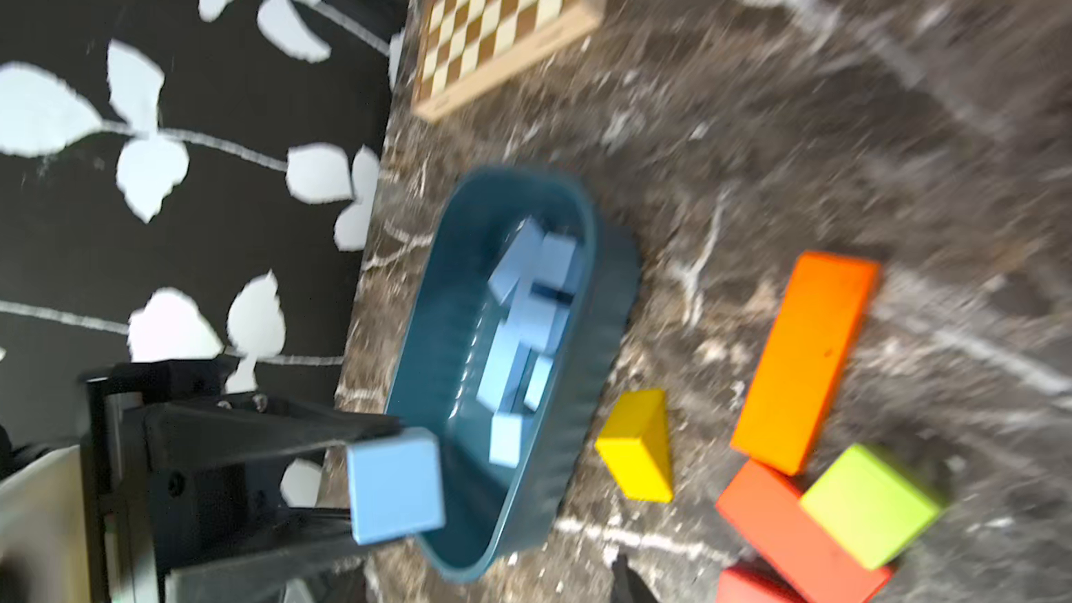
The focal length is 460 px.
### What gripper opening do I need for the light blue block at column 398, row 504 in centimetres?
roughly 3.2 centimetres

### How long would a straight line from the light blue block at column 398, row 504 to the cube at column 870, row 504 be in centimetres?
roughly 17.1 centimetres

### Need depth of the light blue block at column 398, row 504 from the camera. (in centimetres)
roughly 15.9 centimetres

